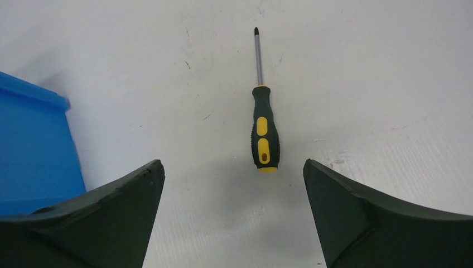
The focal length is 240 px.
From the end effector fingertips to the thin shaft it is 17.5 centimeters.
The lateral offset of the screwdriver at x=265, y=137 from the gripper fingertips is 2.6 centimeters right.
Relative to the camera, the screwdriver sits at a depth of 21.4 centimeters.
